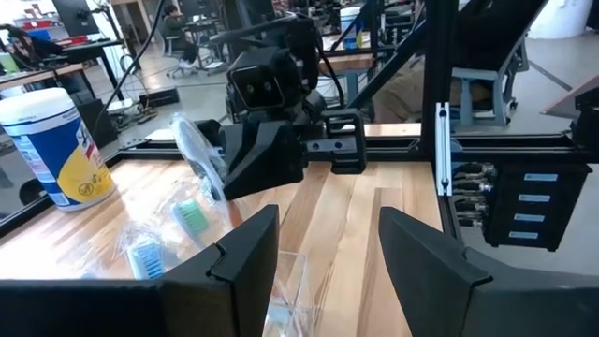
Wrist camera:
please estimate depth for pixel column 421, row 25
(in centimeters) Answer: 45.6cm
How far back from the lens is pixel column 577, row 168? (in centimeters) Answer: 48.2cm
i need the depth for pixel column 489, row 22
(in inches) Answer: 61.7in
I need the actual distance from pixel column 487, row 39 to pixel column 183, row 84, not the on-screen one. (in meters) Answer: 4.632m
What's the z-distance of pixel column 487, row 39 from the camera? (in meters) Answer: 1.596m
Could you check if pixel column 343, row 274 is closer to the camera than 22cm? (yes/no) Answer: no
